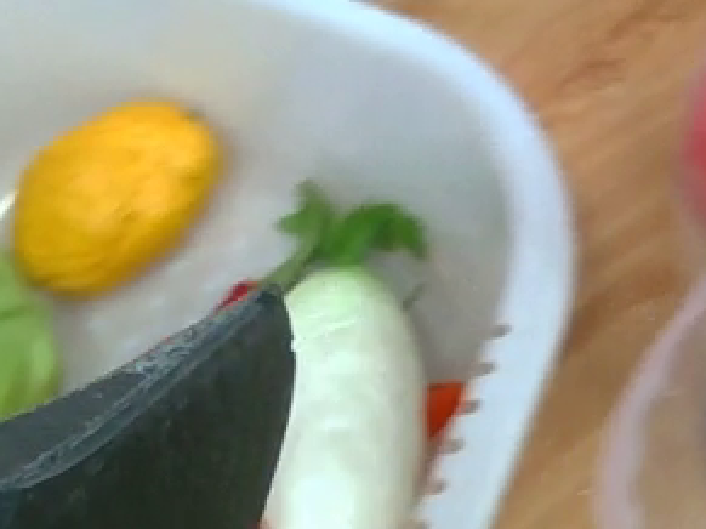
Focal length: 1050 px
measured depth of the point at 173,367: 0.12 metres.
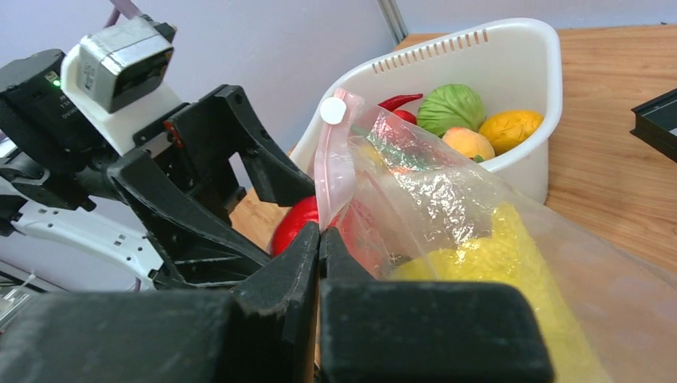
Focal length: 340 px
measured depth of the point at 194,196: 0.24 metres.
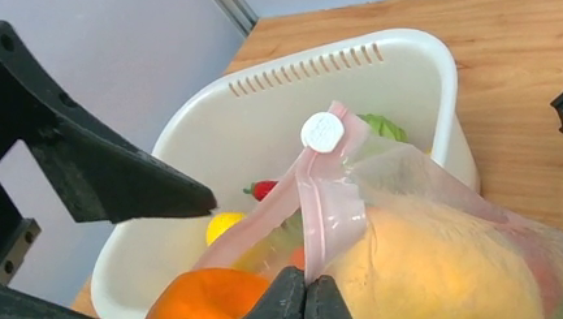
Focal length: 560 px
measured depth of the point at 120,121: 0.90 metres.
